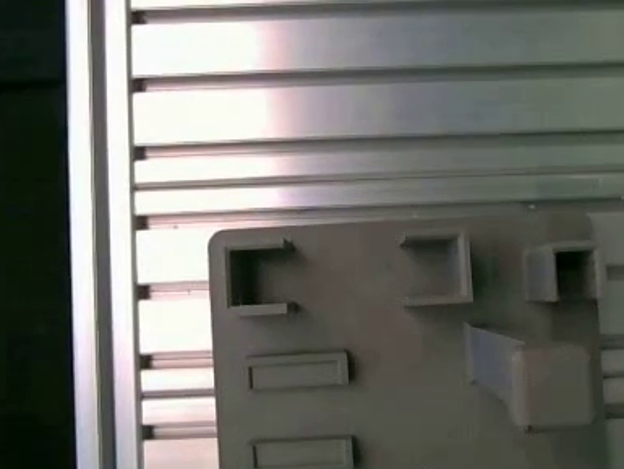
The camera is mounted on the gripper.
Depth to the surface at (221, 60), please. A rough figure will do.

38 cm

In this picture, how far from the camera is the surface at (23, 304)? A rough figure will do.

119 cm

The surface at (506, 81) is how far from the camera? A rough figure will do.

37 cm

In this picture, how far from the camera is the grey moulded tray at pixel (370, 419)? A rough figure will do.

35 cm

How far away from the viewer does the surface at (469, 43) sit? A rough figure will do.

37 cm

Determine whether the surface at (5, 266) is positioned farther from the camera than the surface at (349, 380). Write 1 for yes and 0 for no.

1

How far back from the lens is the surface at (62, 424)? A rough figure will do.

117 cm

